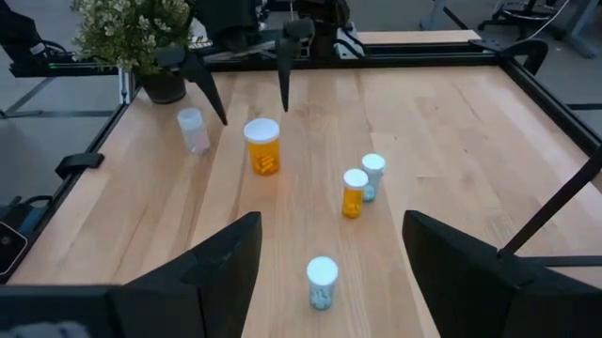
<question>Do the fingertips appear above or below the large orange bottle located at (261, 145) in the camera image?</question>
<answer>The fingertips appear below the large orange bottle located at (261, 145) in the camera image.</answer>
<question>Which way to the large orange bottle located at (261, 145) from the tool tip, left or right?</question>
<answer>left</answer>
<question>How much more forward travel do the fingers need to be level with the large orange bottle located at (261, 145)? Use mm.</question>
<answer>Estimated 269 mm.</answer>
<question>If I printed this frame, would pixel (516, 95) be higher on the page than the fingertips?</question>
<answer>Yes.</answer>
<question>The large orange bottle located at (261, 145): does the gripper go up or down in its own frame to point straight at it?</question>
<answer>Move the gripper down.</answer>
